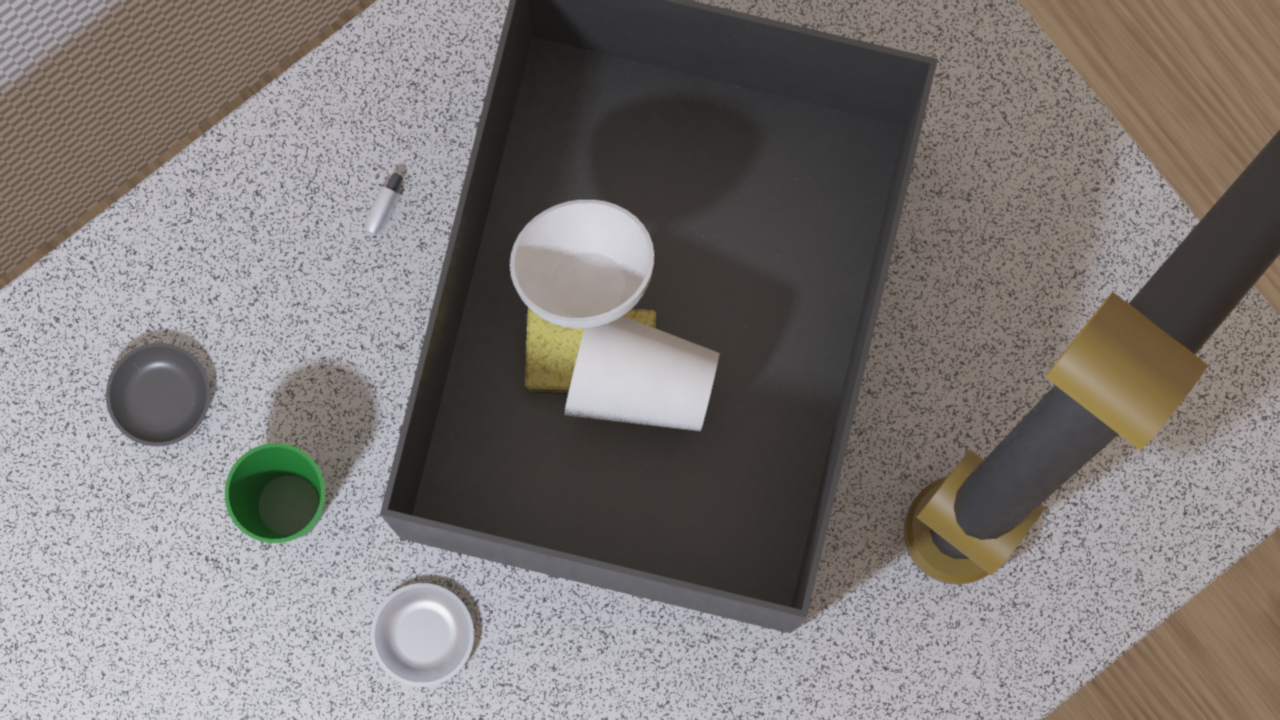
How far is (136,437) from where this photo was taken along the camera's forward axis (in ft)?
8.21

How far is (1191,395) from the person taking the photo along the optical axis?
2527 millimetres

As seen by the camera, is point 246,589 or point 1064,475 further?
point 246,589

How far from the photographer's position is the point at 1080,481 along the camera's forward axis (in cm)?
251.8

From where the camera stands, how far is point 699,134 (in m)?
2.55

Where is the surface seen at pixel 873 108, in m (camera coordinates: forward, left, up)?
(2.517, -0.175, 0.189)

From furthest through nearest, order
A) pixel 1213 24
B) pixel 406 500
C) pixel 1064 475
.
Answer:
pixel 1213 24
pixel 406 500
pixel 1064 475

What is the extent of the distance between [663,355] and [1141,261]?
388 millimetres

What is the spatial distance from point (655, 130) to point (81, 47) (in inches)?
26.13

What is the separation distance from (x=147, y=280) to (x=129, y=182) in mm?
950

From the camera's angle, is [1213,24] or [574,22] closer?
[574,22]

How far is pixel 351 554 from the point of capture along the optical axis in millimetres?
2508

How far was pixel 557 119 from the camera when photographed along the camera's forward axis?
100.34 inches

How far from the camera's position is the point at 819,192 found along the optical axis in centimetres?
254.2

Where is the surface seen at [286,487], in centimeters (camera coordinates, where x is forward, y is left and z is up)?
(251.0, 26.5, -9.5)

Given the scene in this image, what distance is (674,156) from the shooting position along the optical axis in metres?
2.54

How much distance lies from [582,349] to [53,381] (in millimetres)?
416

